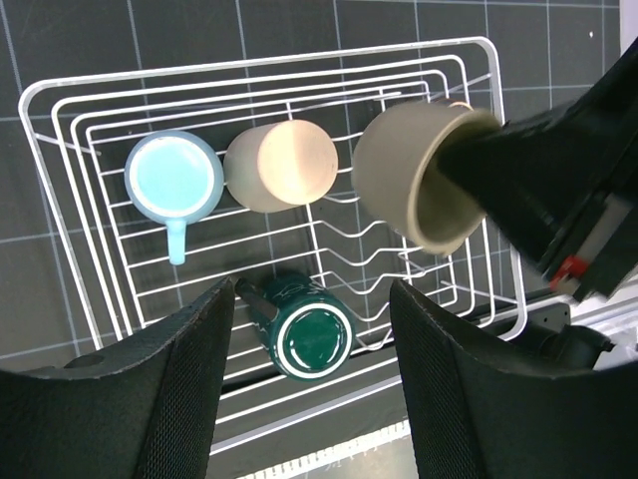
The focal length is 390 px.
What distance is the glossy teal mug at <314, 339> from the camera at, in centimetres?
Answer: 35.0 centimetres
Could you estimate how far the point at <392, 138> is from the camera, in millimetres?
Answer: 171 millimetres
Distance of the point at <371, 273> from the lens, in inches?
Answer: 18.9 inches
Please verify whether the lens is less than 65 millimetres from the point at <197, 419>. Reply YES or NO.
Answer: NO
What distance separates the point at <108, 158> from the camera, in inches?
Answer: 14.8 inches
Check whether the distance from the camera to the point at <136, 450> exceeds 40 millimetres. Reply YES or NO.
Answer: YES
